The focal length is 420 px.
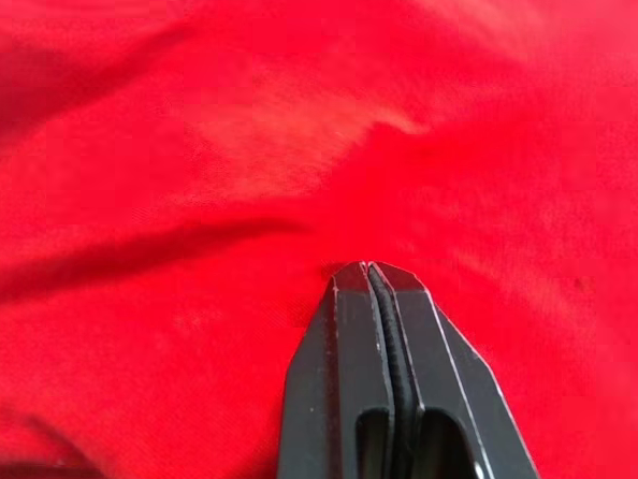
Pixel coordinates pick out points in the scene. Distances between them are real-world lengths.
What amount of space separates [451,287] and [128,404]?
0.074 m

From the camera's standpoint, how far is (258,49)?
0.113 metres

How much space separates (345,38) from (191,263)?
75mm

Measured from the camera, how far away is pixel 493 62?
0.399 feet

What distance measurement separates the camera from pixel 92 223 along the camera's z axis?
0.092 metres

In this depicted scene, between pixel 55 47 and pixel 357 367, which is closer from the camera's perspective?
pixel 357 367

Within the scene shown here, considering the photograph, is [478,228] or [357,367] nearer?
[357,367]

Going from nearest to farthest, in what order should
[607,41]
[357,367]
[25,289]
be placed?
[357,367] → [25,289] → [607,41]

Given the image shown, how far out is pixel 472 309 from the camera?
0.327 ft

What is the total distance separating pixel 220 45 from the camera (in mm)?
111

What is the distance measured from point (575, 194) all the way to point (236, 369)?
0.328 ft

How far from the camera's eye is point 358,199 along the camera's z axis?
4.18 inches

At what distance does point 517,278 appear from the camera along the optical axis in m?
0.104

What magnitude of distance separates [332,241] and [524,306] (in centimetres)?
4.9

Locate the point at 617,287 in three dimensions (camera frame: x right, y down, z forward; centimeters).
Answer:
(7.6, 1.2, 10.6)

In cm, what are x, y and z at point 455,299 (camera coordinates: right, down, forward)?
(3.2, 1.4, 10.1)

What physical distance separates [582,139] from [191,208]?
0.362ft

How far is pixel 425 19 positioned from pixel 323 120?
4.5 centimetres

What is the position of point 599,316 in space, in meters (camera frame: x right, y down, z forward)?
(0.069, 0.019, 0.103)

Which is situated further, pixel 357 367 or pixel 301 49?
pixel 301 49

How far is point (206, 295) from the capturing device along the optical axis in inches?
3.62

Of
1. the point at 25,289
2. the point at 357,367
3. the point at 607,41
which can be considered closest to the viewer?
the point at 357,367

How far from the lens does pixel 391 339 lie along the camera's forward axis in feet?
0.220
